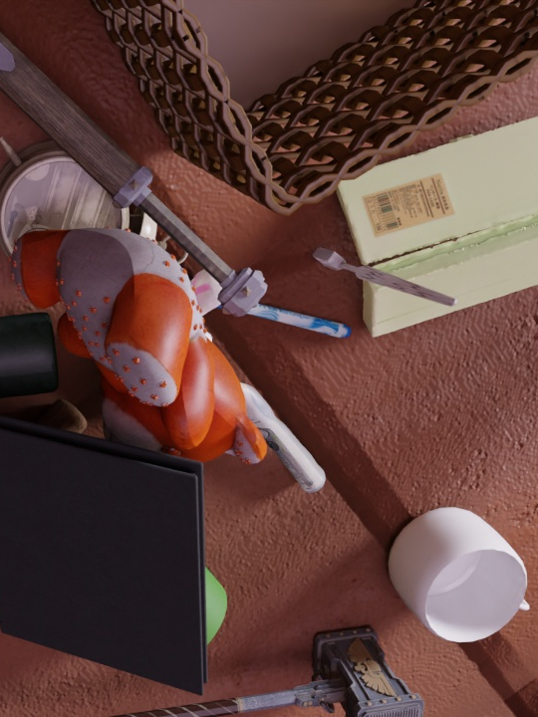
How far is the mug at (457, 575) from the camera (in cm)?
74.5
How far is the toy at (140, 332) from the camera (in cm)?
54.7
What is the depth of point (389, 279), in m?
0.570
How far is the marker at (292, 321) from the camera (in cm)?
66.2
